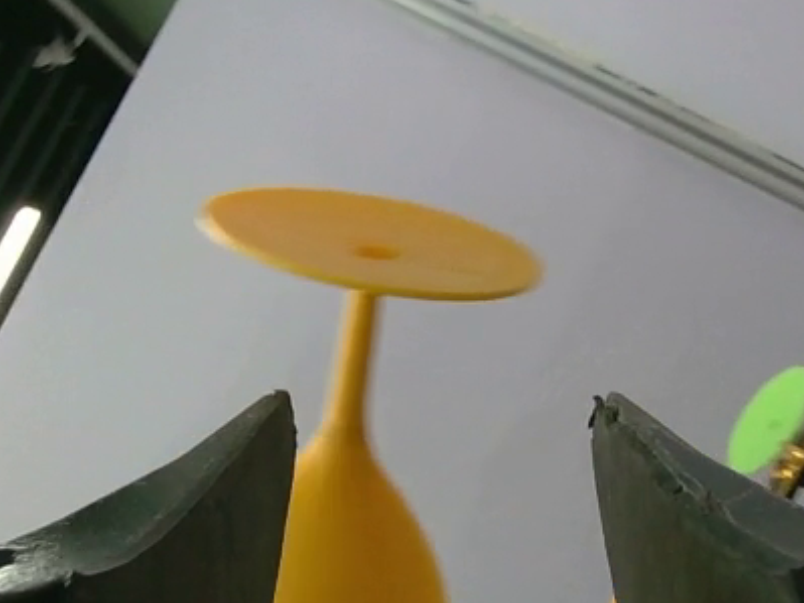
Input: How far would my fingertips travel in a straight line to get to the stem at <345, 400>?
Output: 41 mm
